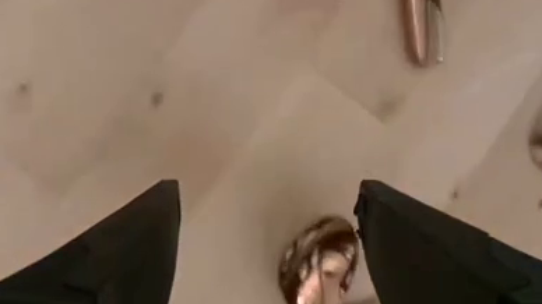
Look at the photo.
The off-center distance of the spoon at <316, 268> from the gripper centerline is 1.0 inches right.
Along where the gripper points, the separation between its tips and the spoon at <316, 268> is 2.4 inches.
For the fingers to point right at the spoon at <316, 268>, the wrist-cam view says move down.
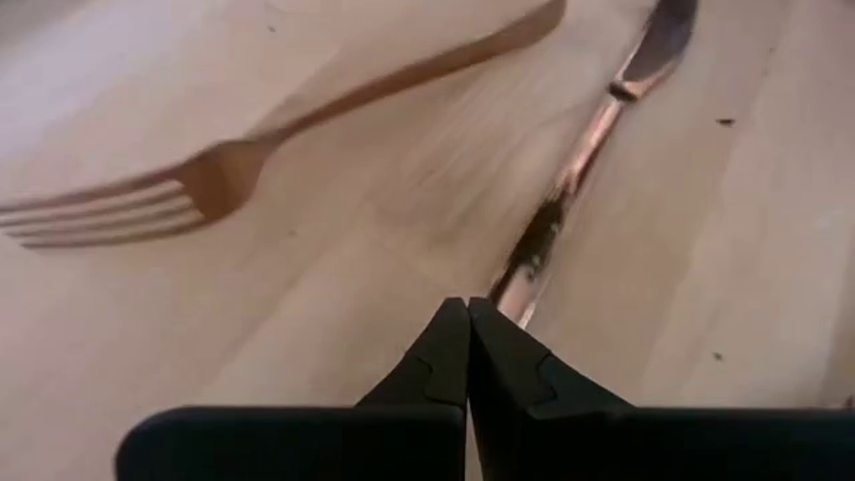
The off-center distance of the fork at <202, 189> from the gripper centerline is 3.0 inches left.
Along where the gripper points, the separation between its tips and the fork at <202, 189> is 1.0 inches.
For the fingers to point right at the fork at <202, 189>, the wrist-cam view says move up.
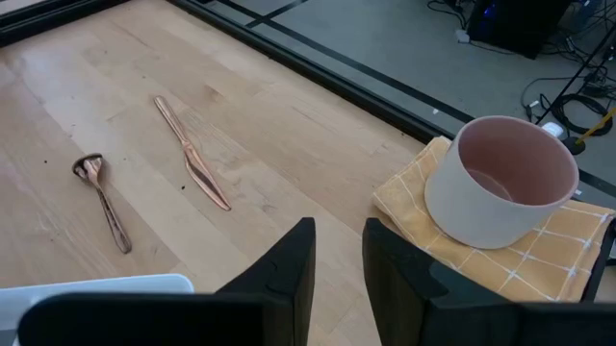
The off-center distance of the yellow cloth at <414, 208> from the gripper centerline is 3.7 inches right.
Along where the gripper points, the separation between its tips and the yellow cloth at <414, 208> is 7.3 inches.
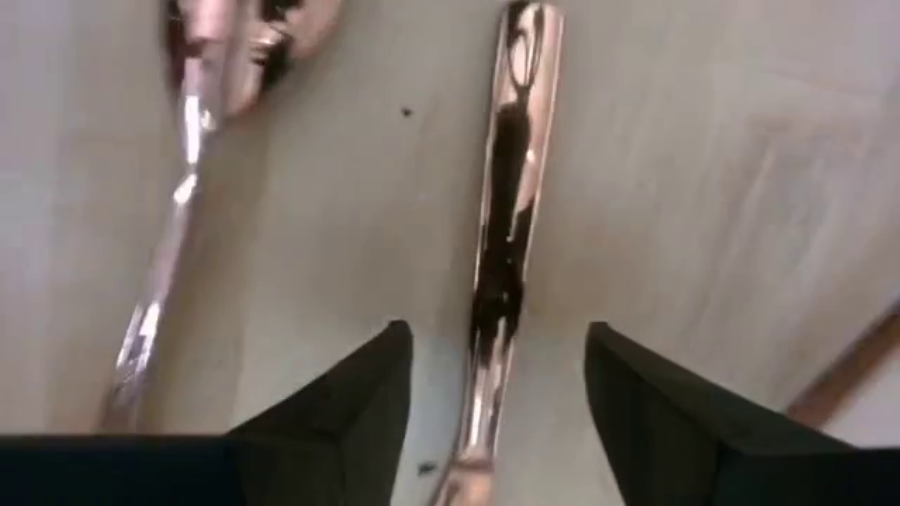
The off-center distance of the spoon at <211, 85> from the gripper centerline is 2.5 inches left.
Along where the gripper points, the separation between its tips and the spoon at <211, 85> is 0.4 inches.
